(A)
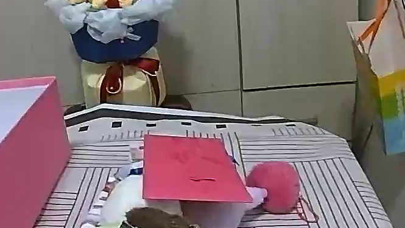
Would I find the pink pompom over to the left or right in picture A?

right

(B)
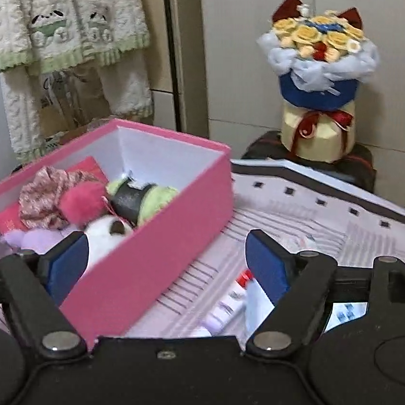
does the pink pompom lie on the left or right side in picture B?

left

